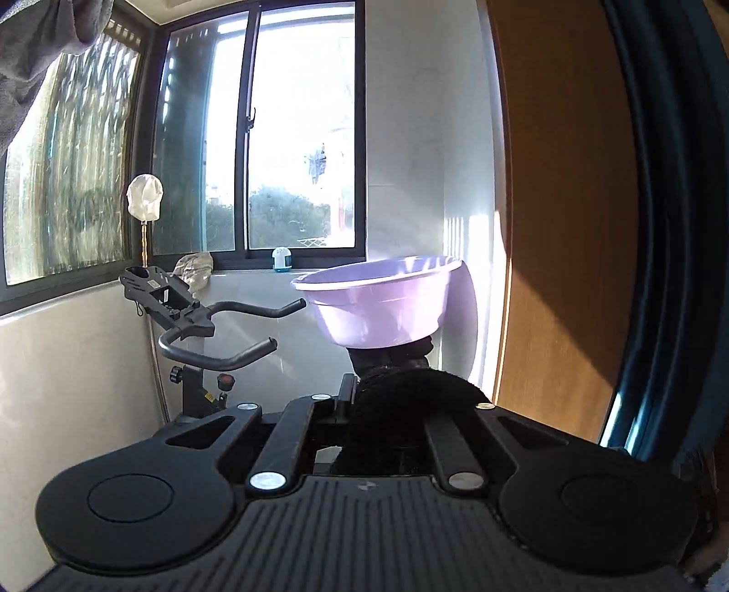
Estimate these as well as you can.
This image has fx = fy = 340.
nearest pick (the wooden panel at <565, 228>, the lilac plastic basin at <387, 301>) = wooden panel
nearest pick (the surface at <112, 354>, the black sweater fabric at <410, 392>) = black sweater fabric at <410, 392>
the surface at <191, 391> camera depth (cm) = 90
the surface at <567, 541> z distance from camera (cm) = 4
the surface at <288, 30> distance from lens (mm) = 1086
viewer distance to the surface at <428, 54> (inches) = 37
